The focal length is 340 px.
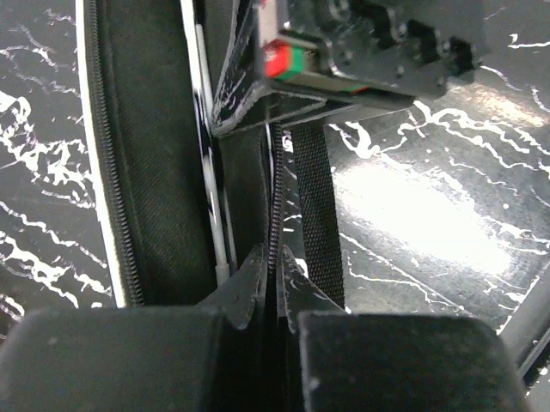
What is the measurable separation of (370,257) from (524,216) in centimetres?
13.0

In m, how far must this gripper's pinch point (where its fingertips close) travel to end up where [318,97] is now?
0.08

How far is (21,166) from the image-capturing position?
0.34m

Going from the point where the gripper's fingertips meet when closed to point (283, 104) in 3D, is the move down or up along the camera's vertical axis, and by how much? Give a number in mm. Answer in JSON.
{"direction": "up", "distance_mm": 52}

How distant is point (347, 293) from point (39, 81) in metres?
0.37

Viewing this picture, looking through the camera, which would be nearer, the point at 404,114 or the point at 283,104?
the point at 283,104

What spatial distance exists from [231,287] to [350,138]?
0.23 m

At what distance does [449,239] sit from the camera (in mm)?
285

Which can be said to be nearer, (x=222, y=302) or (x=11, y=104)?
(x=222, y=302)

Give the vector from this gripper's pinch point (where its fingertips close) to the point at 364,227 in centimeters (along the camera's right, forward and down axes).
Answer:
(8.0, 14.5, -0.3)

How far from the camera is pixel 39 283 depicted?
344mm

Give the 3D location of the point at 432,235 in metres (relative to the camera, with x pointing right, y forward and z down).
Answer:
(0.134, 0.286, 0.023)

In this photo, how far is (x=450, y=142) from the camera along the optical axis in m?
0.28

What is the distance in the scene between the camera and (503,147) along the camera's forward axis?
0.28 metres

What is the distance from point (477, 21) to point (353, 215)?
20.8cm

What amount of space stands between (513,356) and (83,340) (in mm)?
360

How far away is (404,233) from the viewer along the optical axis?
0.950 feet

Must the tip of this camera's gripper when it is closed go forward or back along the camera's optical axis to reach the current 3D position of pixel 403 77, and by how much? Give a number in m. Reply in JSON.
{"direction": "back", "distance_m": 0.061}

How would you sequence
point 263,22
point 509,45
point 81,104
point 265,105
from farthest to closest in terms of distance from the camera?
point 81,104, point 509,45, point 265,105, point 263,22

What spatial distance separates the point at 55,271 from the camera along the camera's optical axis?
1.116 feet

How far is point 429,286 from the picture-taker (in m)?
0.29

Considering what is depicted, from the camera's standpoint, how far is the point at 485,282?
11.10 inches

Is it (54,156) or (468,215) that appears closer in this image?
(468,215)

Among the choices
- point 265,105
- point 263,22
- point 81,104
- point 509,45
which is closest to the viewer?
point 263,22

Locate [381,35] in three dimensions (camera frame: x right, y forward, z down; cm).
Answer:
(2.5, 8.0, -4.2)

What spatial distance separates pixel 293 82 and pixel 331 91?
14 mm

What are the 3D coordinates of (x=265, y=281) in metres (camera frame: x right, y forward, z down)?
(-0.003, 0.101, 0.022)
